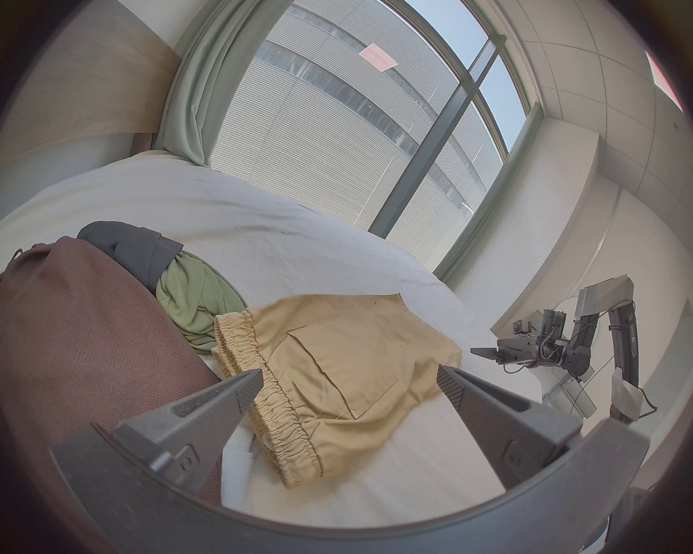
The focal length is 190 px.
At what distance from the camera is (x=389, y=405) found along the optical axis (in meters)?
0.183

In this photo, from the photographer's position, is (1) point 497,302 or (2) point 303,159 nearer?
(2) point 303,159

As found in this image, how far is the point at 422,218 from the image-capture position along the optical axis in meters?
1.628

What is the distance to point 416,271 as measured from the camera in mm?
1106

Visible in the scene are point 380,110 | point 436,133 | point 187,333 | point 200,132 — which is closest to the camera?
point 187,333

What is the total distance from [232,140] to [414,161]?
4.202 ft

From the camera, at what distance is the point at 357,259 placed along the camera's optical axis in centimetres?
66.9

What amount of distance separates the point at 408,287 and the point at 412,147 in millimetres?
1239

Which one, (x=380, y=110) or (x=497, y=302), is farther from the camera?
(x=497, y=302)

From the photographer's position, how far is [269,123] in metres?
0.812

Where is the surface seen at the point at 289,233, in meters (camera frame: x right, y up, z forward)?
(-0.172, 0.134, 0.542)

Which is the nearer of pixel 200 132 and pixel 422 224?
pixel 200 132

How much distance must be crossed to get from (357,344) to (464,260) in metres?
2.100

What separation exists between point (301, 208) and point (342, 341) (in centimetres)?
85.8

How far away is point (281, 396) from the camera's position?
0.130 meters

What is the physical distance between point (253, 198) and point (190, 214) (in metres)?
0.376

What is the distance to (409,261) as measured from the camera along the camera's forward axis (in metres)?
1.256

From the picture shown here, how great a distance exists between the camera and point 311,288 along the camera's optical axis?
1.201 ft

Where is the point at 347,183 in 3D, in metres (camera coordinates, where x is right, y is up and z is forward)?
(0.007, 0.681, 1.260)

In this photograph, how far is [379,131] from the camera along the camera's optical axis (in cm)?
109.5

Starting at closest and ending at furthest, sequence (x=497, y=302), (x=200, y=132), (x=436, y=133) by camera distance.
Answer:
(x=200, y=132) → (x=436, y=133) → (x=497, y=302)

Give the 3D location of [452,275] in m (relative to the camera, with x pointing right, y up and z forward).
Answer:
(1.210, 0.029, 1.955)

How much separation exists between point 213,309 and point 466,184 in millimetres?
2176
